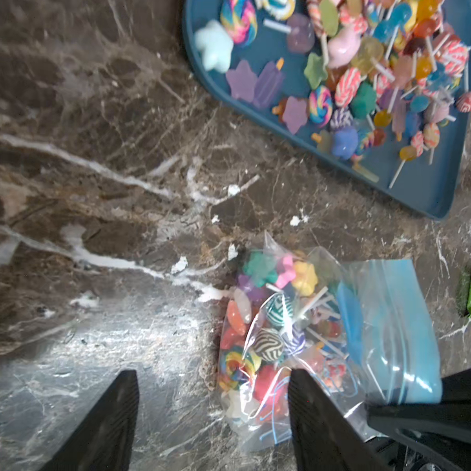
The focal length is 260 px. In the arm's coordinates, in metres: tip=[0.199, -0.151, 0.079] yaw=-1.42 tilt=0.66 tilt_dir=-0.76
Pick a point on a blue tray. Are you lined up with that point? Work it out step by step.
Blue tray: pixel (423, 190)
Going straight down, the gripper lands at: (149, 319)
Offset right in the image ≈ 0.325 m
Offset up in the image ≈ 0.081 m
Image right, in the arm's axes = (cos(yaw), sin(yaw)) = (cos(-1.42), sin(-1.42)) = (0.150, -0.989)
Image up, in the arm's axes = (-sin(yaw), cos(yaw)) = (0.989, 0.150)
Move = offset right · image right + offset up · image up = 0.325 · (0.150, -0.989) + 0.081 · (0.989, 0.150) = (0.129, -0.309) m
Target = tip + move = (0.199, -0.151) + (0.129, -0.309) = (0.328, -0.460) m
Distance to move = √(0.129² + (-0.309)²) = 0.335 m
Lined up (within 0.02 m)? 0.335 ≥ 0.02, so no
